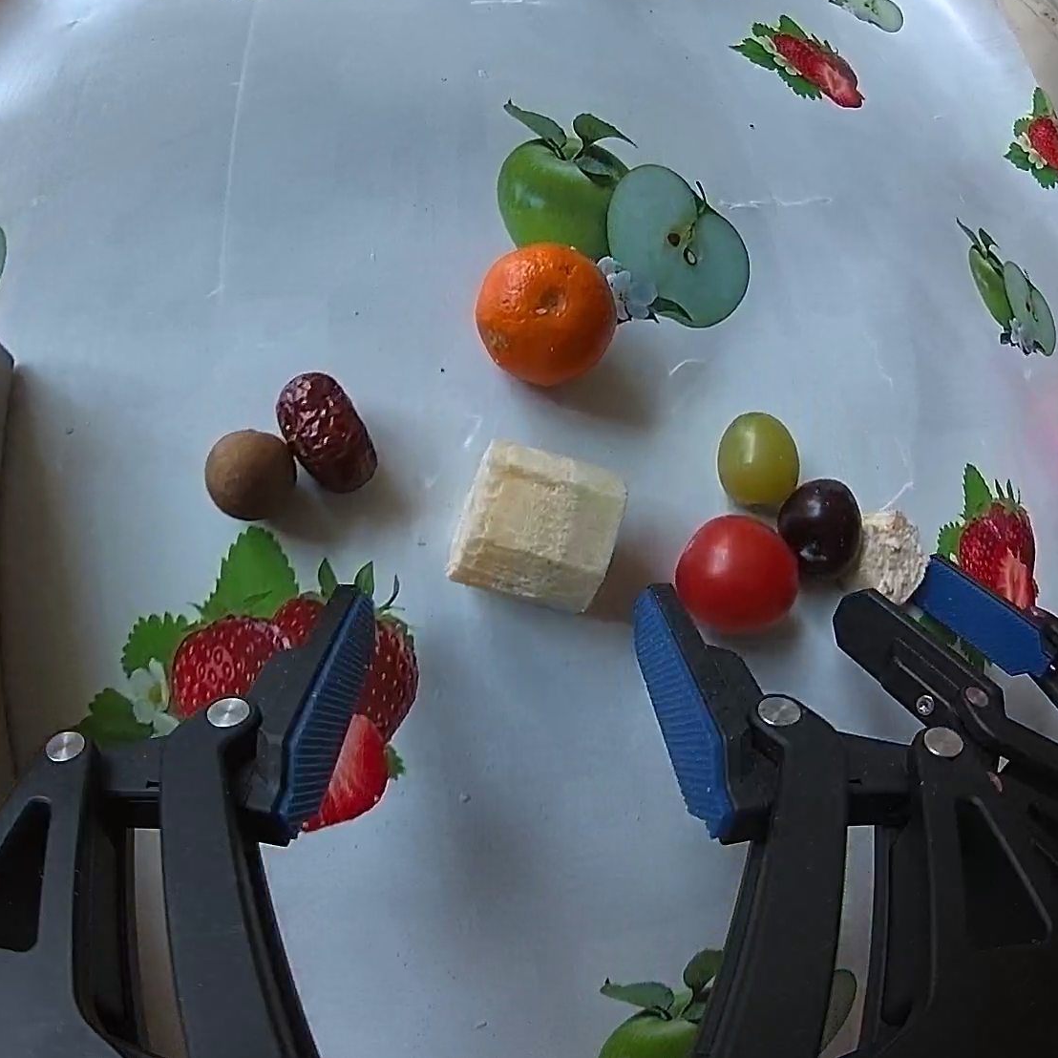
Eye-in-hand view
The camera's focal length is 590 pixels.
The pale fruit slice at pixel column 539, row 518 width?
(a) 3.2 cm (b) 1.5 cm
a
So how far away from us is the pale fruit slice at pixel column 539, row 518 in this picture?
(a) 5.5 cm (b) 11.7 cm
b
